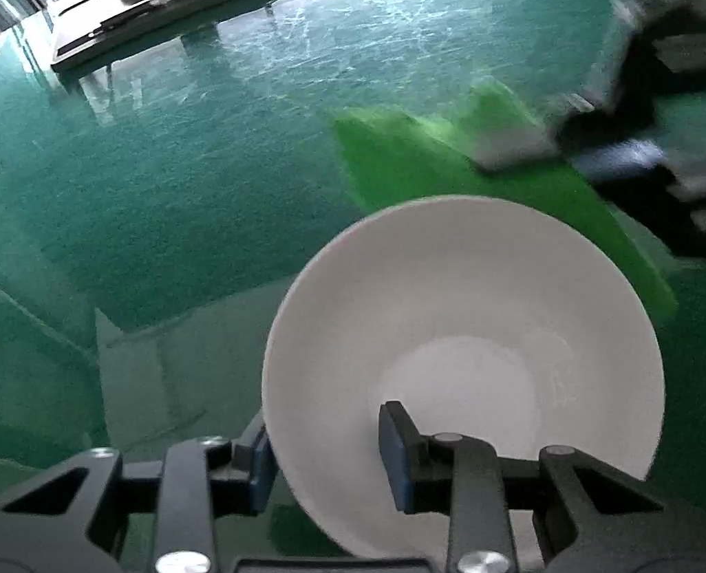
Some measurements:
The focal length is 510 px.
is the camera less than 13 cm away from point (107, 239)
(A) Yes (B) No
B
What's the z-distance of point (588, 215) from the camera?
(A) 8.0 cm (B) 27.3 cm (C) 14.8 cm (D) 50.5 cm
C
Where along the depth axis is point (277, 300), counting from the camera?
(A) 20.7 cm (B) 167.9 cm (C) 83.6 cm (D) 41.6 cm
A
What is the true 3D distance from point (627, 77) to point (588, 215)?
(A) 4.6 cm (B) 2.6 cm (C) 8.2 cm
A
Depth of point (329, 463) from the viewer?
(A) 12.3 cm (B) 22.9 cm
A
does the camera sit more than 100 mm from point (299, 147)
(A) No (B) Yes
B
